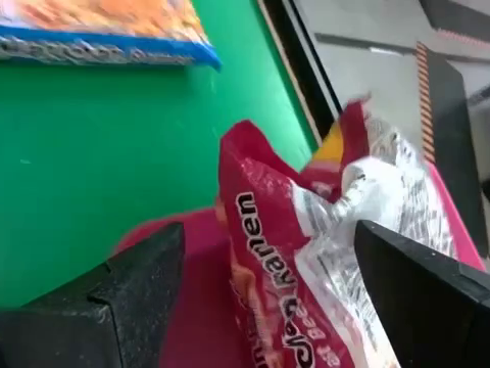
EE-frame delta to the red-and-white Maruchan packet	right 1 cm, down 3 cm, back 1 cm
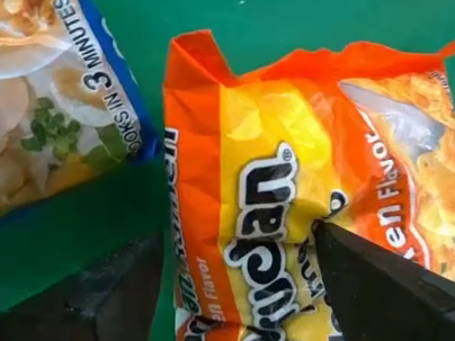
EE-frame delta to the packet at (311, 138)	right 2 cm, up 3 cm, back 1 cm
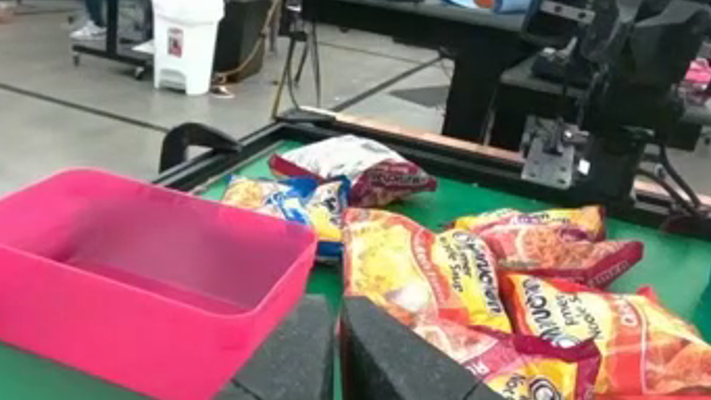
EE-frame delta to the red-and-yellow packet at (670, 378)	right 21 cm, down 17 cm, forward 23 cm
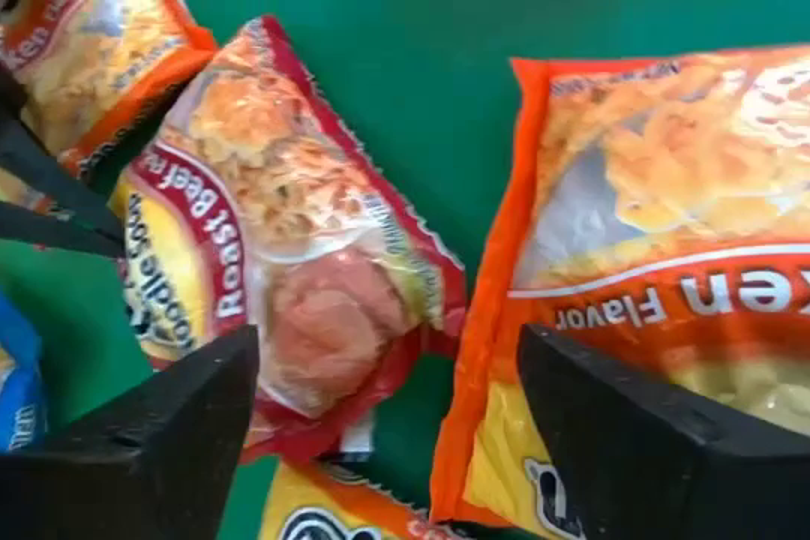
EE-frame delta to the red-and-yellow packet at (102, 54)	left 11 cm, up 7 cm, forward 11 cm
